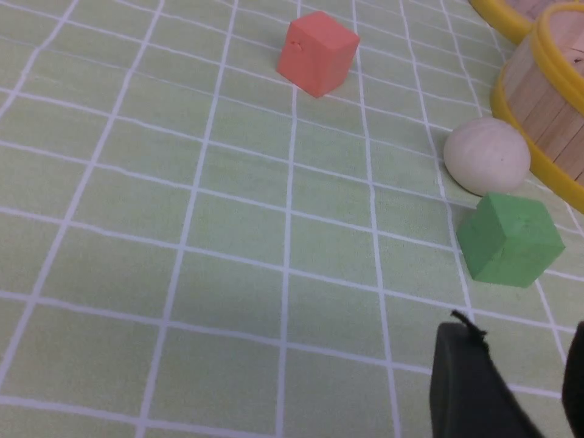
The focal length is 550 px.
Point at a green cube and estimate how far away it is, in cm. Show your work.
Position in the image: (510, 242)
Edges: (472, 277), (542, 204)
Size in the image = sqrt((542 - 472)**2 + (277 - 204)**2) = 101 px
Physical size ~ 5.5 cm
Depth = focal length * physical size / size in the image = 550 * 5.5 / 101 = 30.0 cm
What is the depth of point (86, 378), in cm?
19.6
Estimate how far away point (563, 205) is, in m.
0.373
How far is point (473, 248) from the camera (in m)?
0.297
